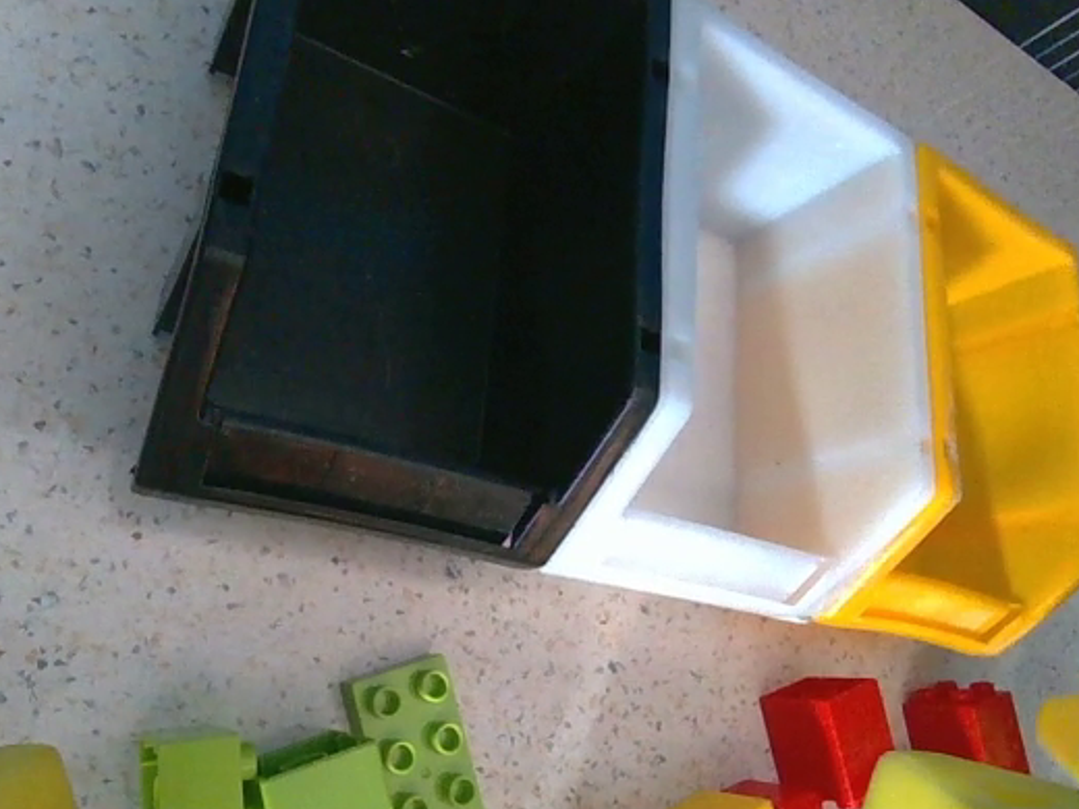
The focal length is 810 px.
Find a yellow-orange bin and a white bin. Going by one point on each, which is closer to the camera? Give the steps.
Yellow-orange bin: pixel (1015, 411), depth ≈ 35.8 cm
White bin: pixel (808, 349), depth ≈ 31.6 cm
Compare the depths: 31.6 < 35.8
Closer to the camera: white bin
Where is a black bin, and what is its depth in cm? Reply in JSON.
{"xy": [370, 249], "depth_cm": 26.7}
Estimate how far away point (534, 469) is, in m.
0.244
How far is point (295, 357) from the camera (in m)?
0.247
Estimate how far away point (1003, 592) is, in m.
0.346
